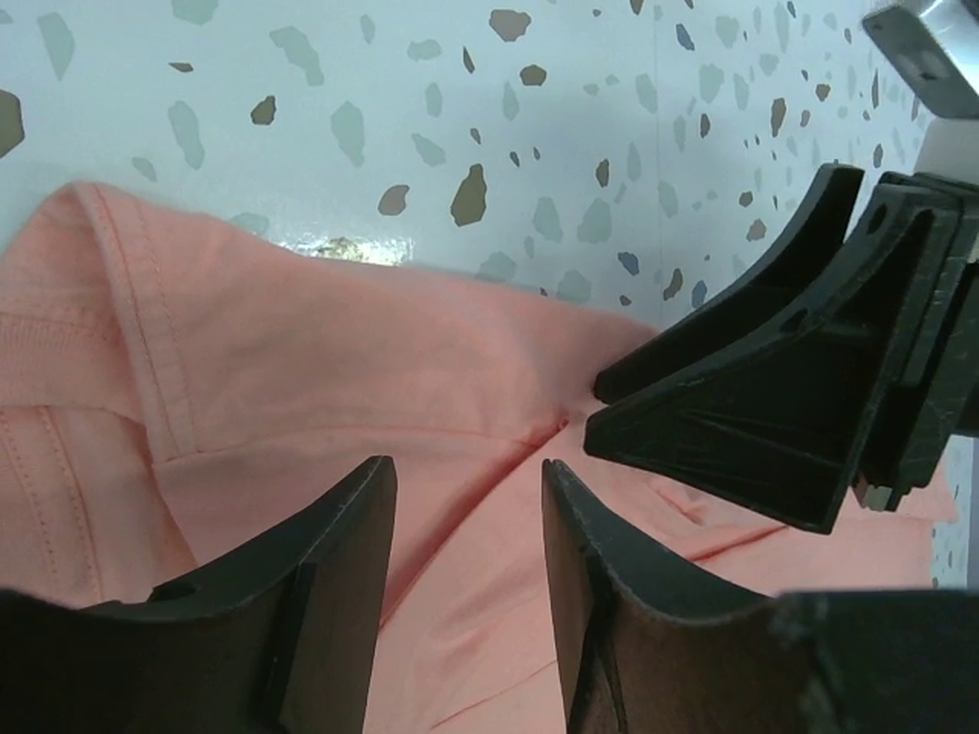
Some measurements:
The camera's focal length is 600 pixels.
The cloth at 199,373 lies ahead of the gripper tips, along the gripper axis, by 2.4 cm.
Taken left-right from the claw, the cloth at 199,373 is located 7.1 cm left.
